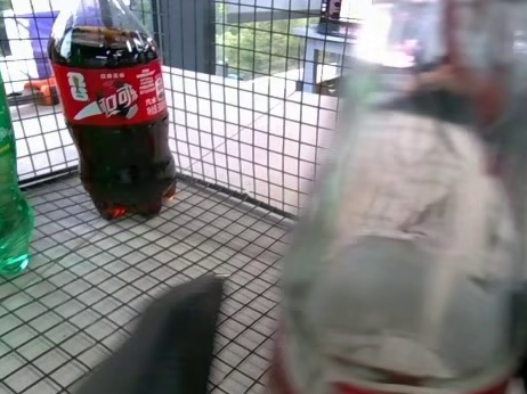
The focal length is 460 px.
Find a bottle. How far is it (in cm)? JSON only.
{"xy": [104, 56], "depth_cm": 24.3}
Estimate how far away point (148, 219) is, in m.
0.31
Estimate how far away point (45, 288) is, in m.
0.24
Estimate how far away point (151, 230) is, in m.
0.30
